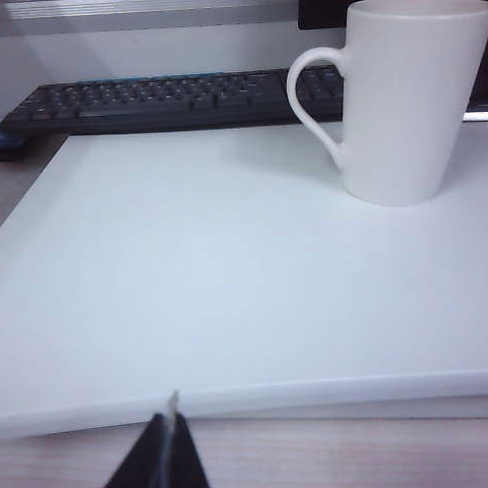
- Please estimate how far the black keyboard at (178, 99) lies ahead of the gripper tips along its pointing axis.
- 43.3 centimeters
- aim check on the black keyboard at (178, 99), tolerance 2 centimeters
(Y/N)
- N
